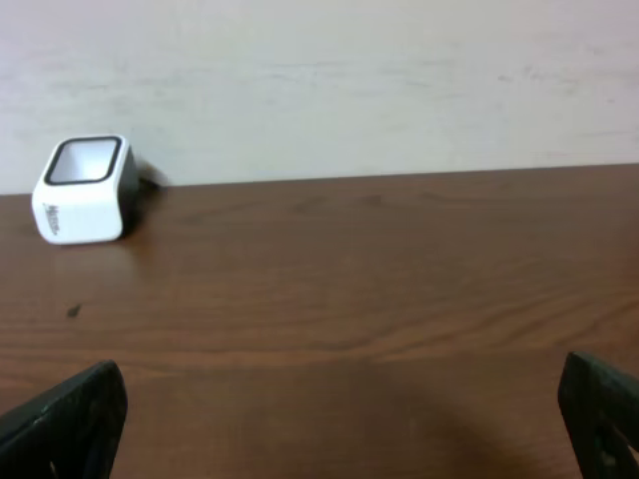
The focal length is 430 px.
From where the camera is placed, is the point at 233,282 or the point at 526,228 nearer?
the point at 233,282

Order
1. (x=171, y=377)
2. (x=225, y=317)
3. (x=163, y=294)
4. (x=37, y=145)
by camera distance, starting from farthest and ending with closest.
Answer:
(x=37, y=145) > (x=163, y=294) > (x=225, y=317) > (x=171, y=377)

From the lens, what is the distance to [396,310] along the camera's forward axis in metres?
0.37

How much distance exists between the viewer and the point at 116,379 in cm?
9.5

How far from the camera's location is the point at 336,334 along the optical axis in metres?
0.34

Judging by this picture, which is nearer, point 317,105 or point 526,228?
point 526,228

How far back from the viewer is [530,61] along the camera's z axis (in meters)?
0.55

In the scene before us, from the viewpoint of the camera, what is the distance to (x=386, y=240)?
1.533 feet

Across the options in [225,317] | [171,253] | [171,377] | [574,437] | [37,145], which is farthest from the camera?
[37,145]

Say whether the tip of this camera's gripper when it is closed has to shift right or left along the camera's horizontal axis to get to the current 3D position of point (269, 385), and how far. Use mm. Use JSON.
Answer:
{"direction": "left", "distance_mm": 38}

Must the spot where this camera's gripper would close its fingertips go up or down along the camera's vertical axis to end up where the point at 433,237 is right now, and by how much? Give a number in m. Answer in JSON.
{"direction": "up", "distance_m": 0.037}

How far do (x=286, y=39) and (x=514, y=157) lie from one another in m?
0.36

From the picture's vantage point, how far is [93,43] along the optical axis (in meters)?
0.52

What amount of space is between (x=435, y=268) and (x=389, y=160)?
9.47 inches

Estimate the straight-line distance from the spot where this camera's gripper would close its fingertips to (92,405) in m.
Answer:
0.05

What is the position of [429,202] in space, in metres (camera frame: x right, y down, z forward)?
(0.139, -0.046, 0.540)

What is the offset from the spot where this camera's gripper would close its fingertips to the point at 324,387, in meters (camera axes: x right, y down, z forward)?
(0.000, 0.068, 0.205)

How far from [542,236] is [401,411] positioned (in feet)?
0.94

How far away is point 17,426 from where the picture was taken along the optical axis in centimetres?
6.7

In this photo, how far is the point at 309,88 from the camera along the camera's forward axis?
0.56 meters

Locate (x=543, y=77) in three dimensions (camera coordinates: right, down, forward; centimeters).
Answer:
(30.0, -21.6, 56.2)

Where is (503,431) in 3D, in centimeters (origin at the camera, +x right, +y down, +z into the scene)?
(11.5, 11.9, 26.3)

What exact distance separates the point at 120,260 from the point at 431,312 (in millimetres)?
319

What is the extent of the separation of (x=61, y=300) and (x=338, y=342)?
0.26 metres

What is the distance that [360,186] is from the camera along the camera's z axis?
58.8 centimetres

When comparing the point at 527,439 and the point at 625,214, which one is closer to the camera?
the point at 527,439

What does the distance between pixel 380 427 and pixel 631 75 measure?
1.939 ft
